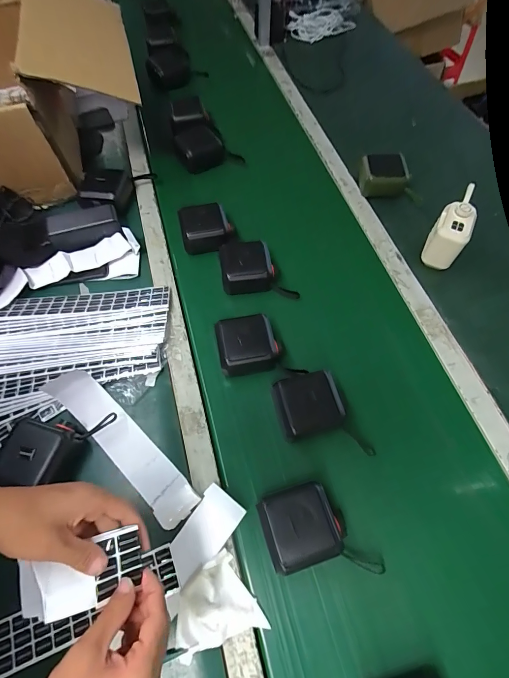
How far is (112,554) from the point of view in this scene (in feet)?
1.07

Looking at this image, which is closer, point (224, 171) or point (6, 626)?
point (6, 626)

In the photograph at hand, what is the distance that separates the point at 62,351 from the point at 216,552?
38.8cm

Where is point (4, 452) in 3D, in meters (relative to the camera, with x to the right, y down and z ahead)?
(-0.328, 0.150, 0.457)

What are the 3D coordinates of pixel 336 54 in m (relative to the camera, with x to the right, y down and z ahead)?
(0.263, -0.909, 1.110)

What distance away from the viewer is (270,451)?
57.2 centimetres

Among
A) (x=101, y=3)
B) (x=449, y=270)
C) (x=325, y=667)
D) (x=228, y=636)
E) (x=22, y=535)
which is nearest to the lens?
(x=22, y=535)

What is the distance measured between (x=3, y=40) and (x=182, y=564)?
41.75 inches

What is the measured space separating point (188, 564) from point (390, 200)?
2.462ft

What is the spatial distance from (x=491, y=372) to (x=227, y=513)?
1.568 feet

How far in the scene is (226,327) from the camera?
0.57 metres

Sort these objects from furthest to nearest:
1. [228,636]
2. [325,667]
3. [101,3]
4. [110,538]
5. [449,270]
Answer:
[101,3] > [449,270] > [325,667] > [228,636] > [110,538]

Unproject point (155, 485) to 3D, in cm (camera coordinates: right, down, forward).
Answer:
(-13.9, 20.6, 49.0)

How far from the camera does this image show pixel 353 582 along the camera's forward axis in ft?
1.78

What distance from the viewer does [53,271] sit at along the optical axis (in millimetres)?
660

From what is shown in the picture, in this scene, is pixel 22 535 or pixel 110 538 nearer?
pixel 22 535

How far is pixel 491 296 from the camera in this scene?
63.0 cm

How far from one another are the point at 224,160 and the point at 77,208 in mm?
350

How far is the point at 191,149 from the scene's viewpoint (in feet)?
2.65

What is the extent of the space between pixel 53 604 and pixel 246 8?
140.4 cm

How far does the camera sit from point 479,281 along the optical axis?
64.0 cm

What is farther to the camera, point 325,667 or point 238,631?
point 325,667

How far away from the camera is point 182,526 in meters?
0.46
